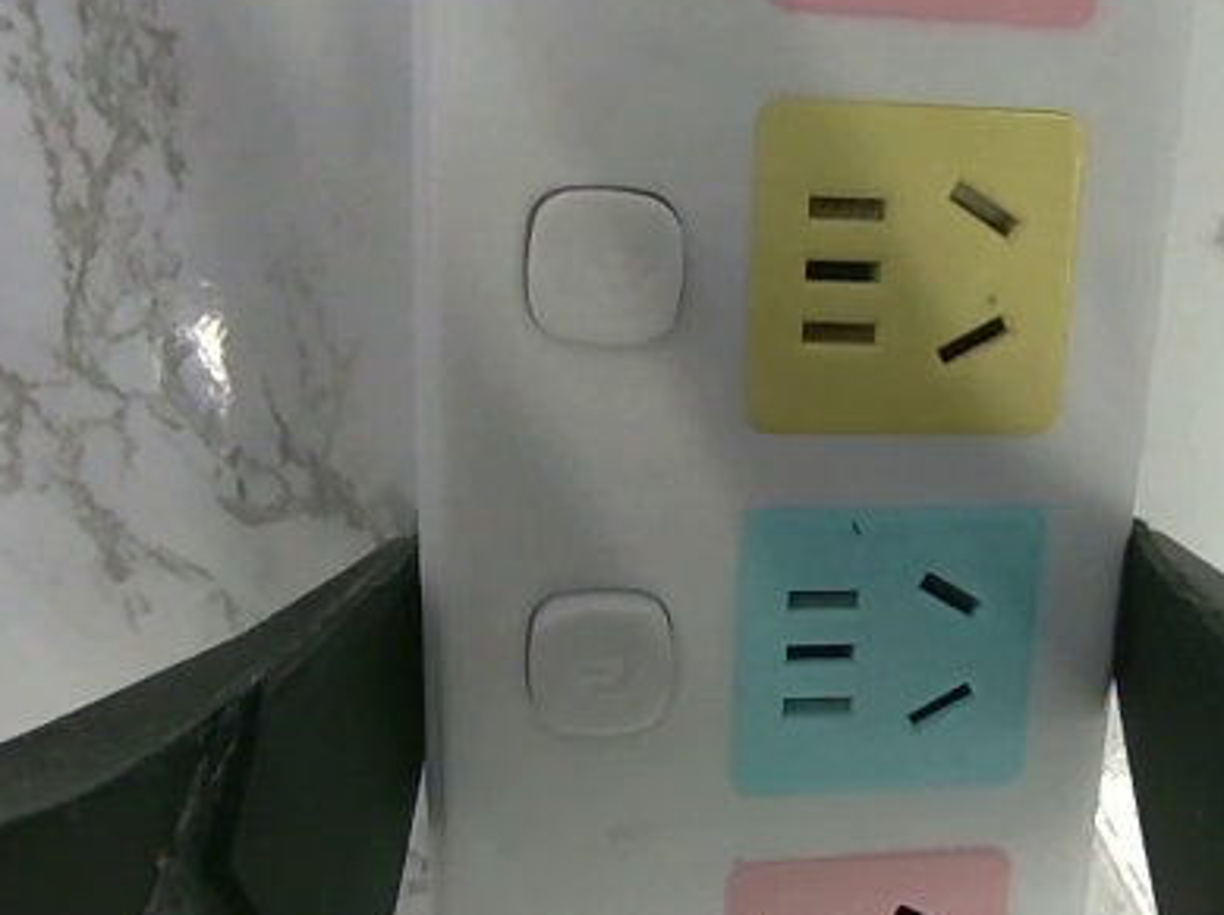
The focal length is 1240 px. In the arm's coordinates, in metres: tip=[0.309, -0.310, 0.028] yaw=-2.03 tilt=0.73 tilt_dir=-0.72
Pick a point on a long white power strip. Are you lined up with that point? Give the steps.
Long white power strip: at (807, 284)
Going straight down, the gripper lands at: (778, 568)
Offset right in the image ≈ -0.002 m
Offset up in the image ≈ 0.036 m
Image right, in the arm's axes = (cos(yaw), sin(yaw)) = (cos(-2.03), sin(-2.03)) = (-0.443, -0.896)
Image up, in the arm's axes = (-sin(yaw), cos(yaw)) = (0.896, -0.443)
Move = offset right * image right + offset up * image up = -0.002 * (-0.443, -0.896) + 0.036 * (0.896, -0.443) = (0.033, -0.014) m
Target = tip + move = (0.309, -0.310) + (0.033, -0.014) = (0.342, -0.324) m
Length of the move = sqrt(0.033^2 + (-0.014)^2) = 0.036 m
Lined up (within 0.02 m)? 0.036 >= 0.02, so no
